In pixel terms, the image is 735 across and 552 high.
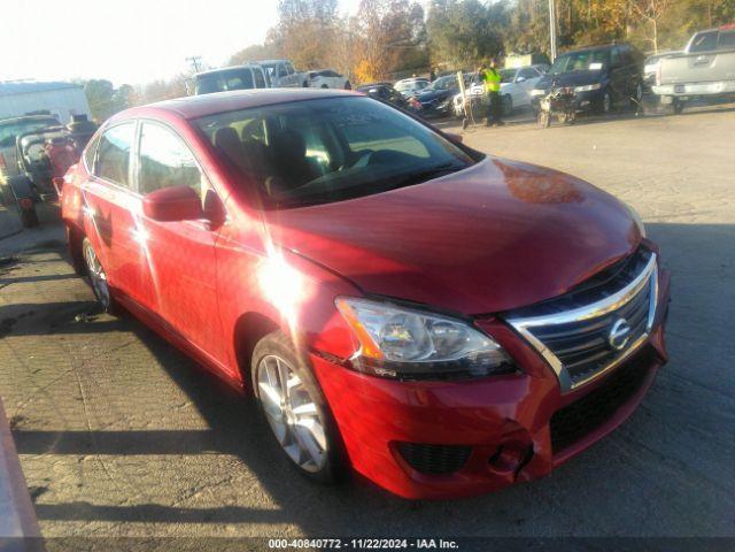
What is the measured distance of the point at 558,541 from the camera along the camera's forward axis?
7.70 ft

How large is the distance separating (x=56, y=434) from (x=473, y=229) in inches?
105

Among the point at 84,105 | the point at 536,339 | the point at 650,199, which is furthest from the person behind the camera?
the point at 84,105

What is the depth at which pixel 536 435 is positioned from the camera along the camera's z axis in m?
2.23

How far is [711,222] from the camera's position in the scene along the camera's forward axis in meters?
5.86

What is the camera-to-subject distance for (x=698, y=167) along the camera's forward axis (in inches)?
334

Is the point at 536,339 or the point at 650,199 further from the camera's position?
the point at 650,199

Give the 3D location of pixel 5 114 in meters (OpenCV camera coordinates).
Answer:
(-19.23, -8.56, 32.84)

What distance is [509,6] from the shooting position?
4662cm

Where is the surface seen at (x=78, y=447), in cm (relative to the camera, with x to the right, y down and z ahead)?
(-158, 94, 339)

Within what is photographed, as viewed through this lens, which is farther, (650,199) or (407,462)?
(650,199)

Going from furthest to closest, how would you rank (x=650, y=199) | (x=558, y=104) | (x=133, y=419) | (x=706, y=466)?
(x=558, y=104) → (x=650, y=199) → (x=133, y=419) → (x=706, y=466)

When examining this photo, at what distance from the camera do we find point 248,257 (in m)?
2.75

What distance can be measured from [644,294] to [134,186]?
301 cm

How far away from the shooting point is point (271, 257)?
8.62 ft

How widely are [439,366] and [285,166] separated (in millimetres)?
1618

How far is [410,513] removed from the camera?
8.46 feet

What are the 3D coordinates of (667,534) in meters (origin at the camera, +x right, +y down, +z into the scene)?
(1.12, 0.96, 2.31)

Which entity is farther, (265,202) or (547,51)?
(547,51)

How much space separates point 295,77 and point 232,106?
20.3m

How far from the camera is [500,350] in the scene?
2184 mm

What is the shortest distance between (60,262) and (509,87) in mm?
17833

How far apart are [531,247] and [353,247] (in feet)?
2.30
